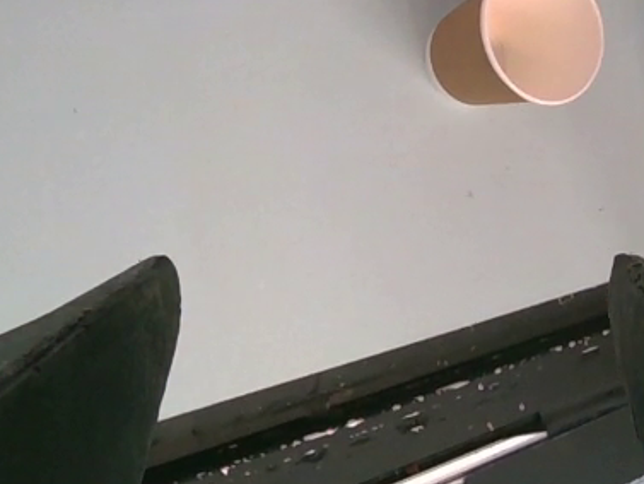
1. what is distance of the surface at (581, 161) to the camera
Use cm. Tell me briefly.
The estimated depth of the surface at (581, 161) from the camera is 53.5 cm.
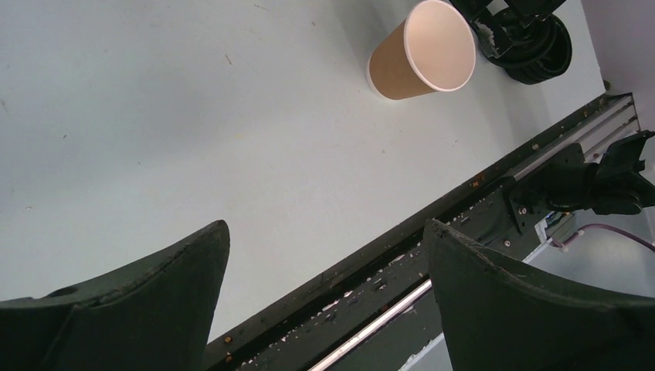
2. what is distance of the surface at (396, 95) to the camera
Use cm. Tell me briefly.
The estimated depth of the surface at (396, 95) from the camera is 37.1 cm.
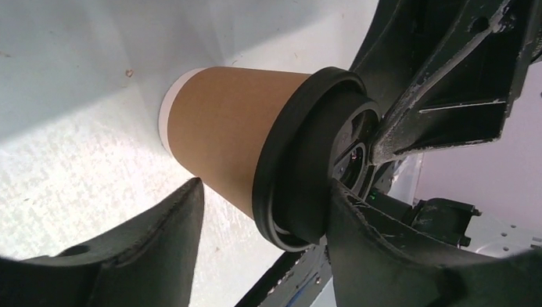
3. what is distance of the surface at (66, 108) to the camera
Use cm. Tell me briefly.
The estimated depth of the surface at (66, 108) from the camera is 14.8 cm.
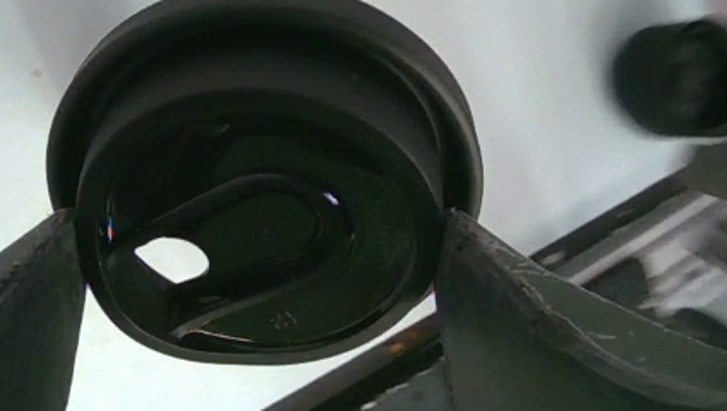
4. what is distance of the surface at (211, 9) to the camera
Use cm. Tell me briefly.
The estimated depth of the surface at (211, 9) from the camera is 12.3 cm.
